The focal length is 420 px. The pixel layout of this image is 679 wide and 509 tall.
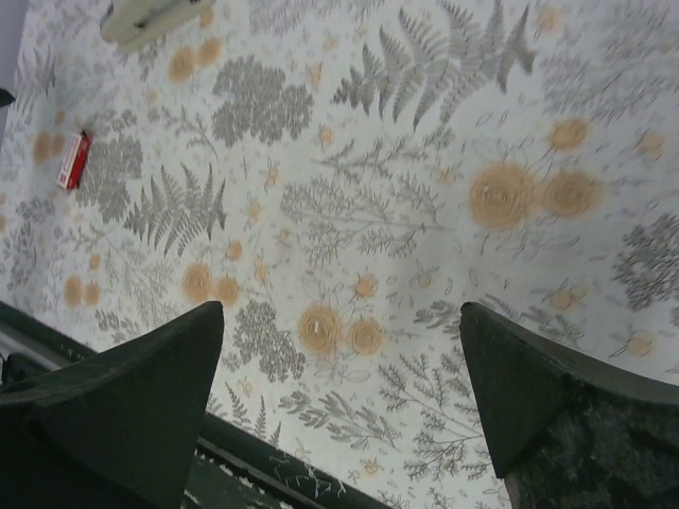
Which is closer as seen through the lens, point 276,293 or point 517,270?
point 517,270

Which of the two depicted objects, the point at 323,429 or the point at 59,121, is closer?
the point at 323,429

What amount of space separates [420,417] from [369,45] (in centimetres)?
29.3

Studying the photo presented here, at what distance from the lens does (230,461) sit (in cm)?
37.7

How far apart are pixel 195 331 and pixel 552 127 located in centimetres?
25.6

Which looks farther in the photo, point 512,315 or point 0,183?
point 0,183

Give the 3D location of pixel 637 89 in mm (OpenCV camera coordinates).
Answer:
(178, -103, 248)

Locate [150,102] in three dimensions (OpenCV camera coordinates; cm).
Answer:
(-21.8, -17.8, 46.5)

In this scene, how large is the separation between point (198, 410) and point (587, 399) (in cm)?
10.2

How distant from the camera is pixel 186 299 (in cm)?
41.5

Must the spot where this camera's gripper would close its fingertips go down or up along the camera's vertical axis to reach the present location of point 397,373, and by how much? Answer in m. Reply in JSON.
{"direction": "down", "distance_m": 0.066}

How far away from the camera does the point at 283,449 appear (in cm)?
34.8

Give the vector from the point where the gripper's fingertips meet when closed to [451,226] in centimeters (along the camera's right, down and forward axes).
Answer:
(7.7, -4.2, 14.6)

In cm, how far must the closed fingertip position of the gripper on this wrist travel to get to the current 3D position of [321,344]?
19.6

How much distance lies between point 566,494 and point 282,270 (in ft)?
0.98

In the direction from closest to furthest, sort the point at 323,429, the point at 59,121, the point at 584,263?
the point at 584,263 → the point at 323,429 → the point at 59,121

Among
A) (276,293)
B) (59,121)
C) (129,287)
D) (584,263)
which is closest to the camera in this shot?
(584,263)

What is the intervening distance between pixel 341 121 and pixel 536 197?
0.17 m

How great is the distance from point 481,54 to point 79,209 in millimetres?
492

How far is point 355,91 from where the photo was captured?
1.115ft

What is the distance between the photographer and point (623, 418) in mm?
62

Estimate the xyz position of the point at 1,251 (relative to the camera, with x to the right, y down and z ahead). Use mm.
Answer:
(-504, -11, 605)

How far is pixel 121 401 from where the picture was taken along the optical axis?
81mm

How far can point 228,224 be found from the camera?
395mm

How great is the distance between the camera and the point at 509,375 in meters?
0.10

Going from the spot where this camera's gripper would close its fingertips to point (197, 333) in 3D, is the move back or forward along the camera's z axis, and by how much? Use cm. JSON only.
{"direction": "back", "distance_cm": 2.7}

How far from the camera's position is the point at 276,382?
357 mm
